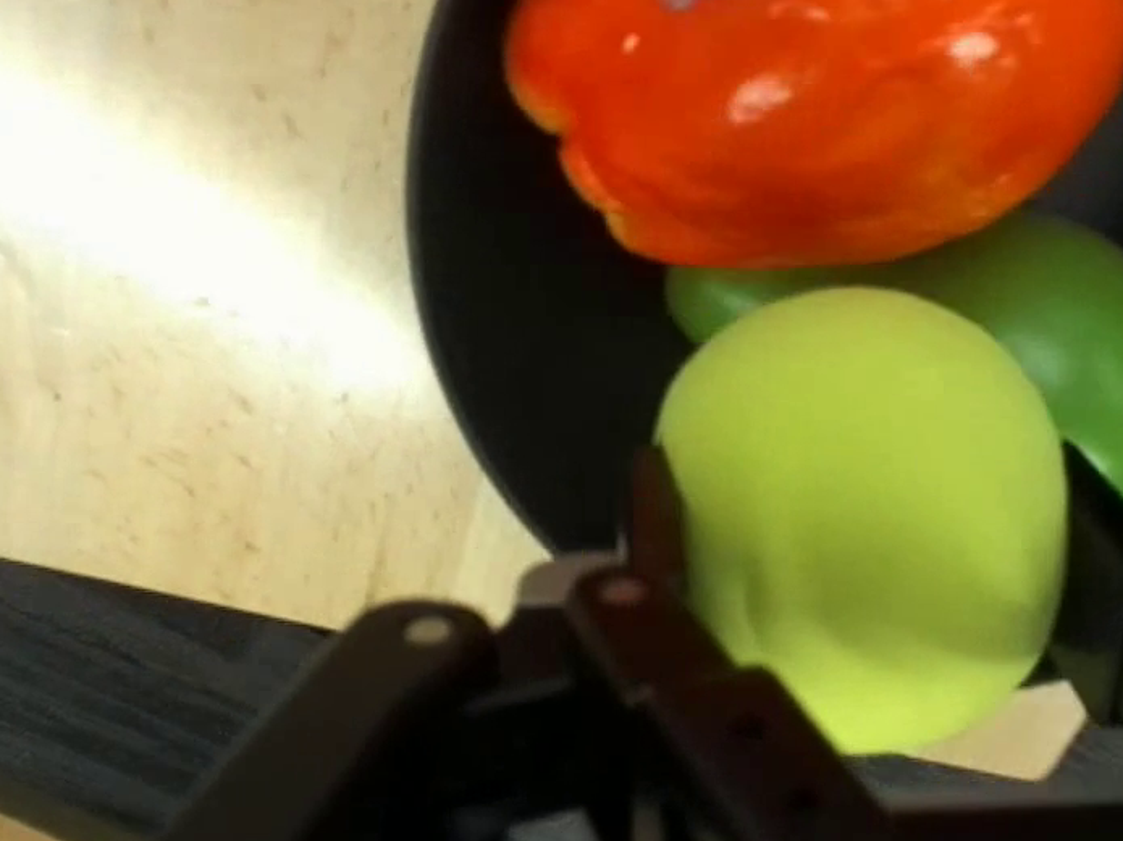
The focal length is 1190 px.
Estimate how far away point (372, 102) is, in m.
0.224
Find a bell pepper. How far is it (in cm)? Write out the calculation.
Position in the image: (818, 75)
Edges: (511, 85), (1122, 85)
Size in the image = 1122 − 511 = 611 px
Actual size ≈ 8.5 cm
Depth = focal length × actual size / size in the image = 1190 × 8.5 / 611 = 16.6 cm
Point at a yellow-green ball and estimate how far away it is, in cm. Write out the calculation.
Position in the image: (853, 425)
Edges: (827, 290), (922, 745)
Size in the image = √((922 − 827)² + (745 − 290)²) = 465 px
Actual size ≈ 6.1 cm
Depth = focal length × actual size / size in the image = 1190 × 6.1 / 465 = 15.6 cm
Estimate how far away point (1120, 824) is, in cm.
9.1
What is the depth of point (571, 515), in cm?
21.6
